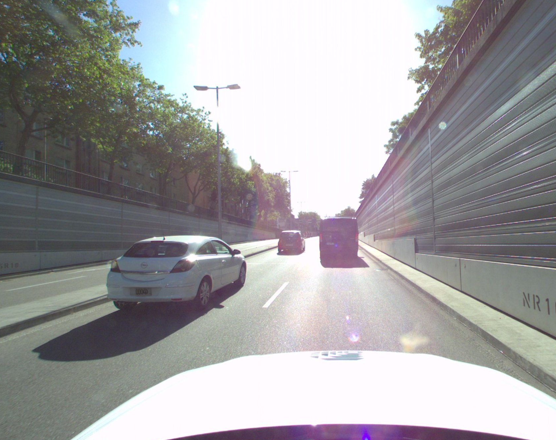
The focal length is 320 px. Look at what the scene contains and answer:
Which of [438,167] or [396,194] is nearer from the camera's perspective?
[438,167]

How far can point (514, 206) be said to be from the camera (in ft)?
14.1

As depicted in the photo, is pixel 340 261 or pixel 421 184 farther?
pixel 340 261

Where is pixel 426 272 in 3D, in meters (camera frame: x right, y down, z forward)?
(4.46, 1.54, 8.95)

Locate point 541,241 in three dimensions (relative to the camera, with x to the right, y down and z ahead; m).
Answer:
(3.46, 0.27, 3.68)

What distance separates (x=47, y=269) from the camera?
58.2 feet

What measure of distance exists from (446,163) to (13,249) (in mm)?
18022

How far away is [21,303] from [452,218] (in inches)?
398

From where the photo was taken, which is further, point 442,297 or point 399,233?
point 399,233

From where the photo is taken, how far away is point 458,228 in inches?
254

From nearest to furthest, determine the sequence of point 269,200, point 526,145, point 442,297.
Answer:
point 526,145 → point 442,297 → point 269,200

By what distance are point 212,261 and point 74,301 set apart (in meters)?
2.92

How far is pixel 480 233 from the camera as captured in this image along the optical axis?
5.45 meters

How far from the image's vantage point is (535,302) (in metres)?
3.75

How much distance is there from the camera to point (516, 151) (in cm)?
424

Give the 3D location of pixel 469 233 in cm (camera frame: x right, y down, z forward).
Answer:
(387, 26, 589)

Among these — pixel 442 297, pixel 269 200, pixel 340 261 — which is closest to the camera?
pixel 442 297

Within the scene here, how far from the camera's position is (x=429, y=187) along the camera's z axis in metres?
8.65

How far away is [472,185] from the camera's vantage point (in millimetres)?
5719

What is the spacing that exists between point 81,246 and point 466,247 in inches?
790

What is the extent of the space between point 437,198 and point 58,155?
39746mm

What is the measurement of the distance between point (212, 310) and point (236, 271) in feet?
7.08

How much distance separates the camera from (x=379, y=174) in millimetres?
20297
